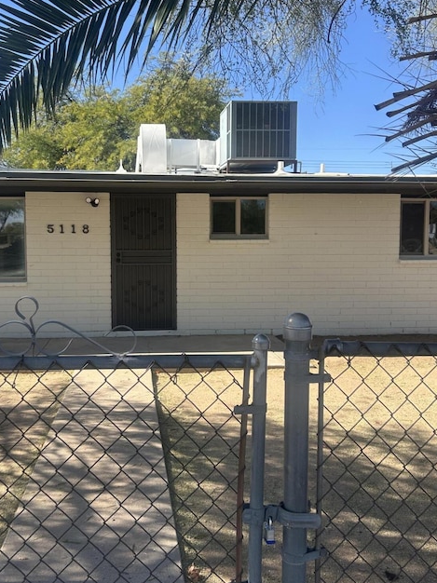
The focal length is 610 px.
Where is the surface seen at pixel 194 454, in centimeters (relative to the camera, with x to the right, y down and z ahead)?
(-20, 136, 514)

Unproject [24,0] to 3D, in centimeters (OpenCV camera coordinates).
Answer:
(-89, -134, 276)

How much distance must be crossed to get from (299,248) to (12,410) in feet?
21.5

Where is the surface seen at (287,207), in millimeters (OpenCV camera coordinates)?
(1259, -1547, 11304)

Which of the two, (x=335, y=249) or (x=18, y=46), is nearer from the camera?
(x=18, y=46)

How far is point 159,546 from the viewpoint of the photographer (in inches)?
139

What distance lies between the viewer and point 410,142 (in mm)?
2719

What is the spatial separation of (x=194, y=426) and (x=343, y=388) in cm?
245

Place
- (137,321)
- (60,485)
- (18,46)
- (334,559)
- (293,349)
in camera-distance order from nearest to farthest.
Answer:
(293,349), (18,46), (334,559), (60,485), (137,321)

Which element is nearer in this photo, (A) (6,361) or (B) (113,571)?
(A) (6,361)

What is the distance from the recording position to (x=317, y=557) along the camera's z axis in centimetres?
191

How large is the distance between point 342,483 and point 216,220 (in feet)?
24.1

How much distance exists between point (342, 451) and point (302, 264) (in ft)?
21.2

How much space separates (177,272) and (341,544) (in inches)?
304

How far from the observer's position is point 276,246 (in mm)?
11318

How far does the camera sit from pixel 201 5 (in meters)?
3.21

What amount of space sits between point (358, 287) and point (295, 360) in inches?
398

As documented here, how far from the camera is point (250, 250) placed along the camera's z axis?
1122 cm

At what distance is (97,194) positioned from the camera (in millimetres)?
10679

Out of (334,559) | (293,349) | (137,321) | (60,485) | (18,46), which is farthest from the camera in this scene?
(137,321)

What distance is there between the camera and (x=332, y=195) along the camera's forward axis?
11.4 m

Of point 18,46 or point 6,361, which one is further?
point 18,46

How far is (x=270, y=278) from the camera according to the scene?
11341 mm
